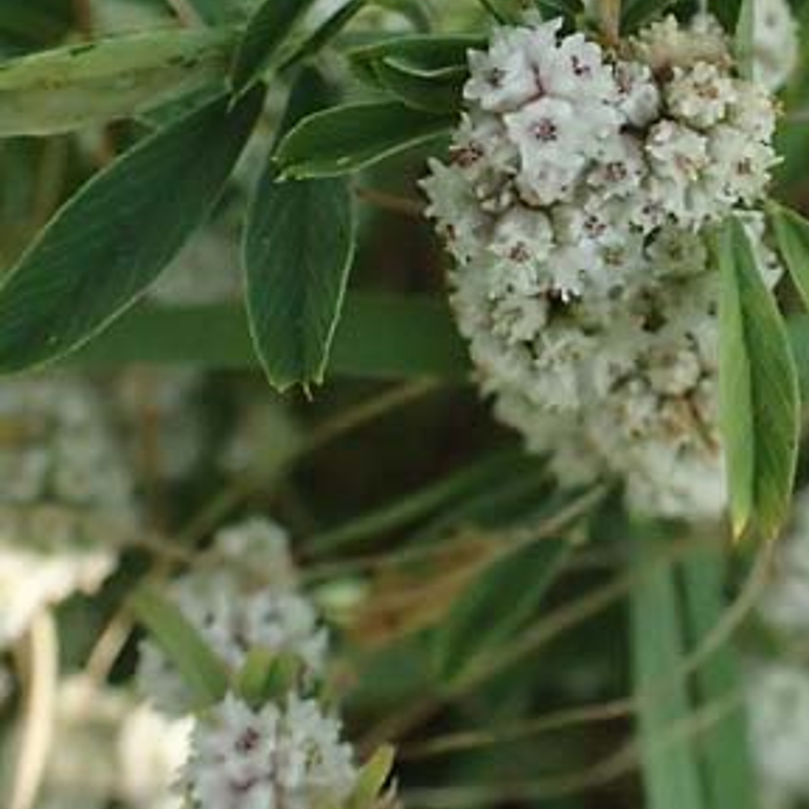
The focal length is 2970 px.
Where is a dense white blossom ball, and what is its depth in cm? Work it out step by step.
Position in the image: (605, 248)
Edge pixels: (582, 35), (639, 512)
Span in pixels = √((639 - 582)² + (512 - 35)²) = 480 px
Actual span ≈ 2.1 cm
Depth = focal length · actual span / span in pixels = 2970 · 2.1 / 480 = 13.0 cm
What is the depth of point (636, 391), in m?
0.144
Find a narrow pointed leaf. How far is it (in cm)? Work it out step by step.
Position in the image: (754, 391)
Edge pixels: (740, 223), (768, 535)
Span in pixels = √((768 - 740)² + (535 - 223)²) = 313 px
Actual span ≈ 1.4 cm
Depth = focal length · actual span / span in pixels = 2970 · 1.4 / 313 = 13.3 cm
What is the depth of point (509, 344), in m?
0.137
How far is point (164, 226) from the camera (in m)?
0.140
